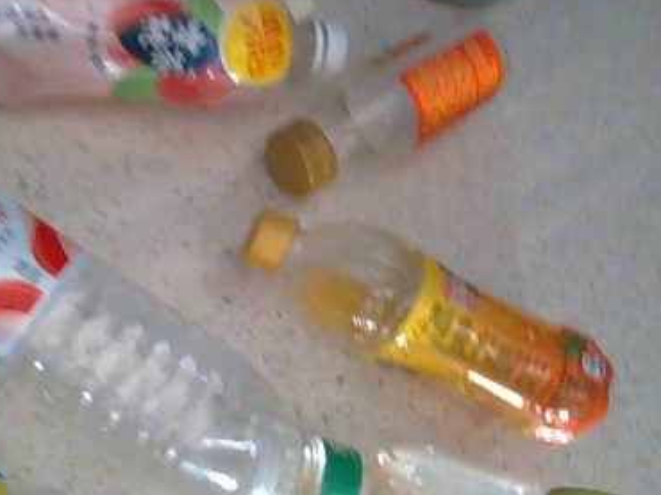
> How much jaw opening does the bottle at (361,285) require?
5.3 cm.
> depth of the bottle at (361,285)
34.9 cm.
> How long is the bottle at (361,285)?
20.4 cm.
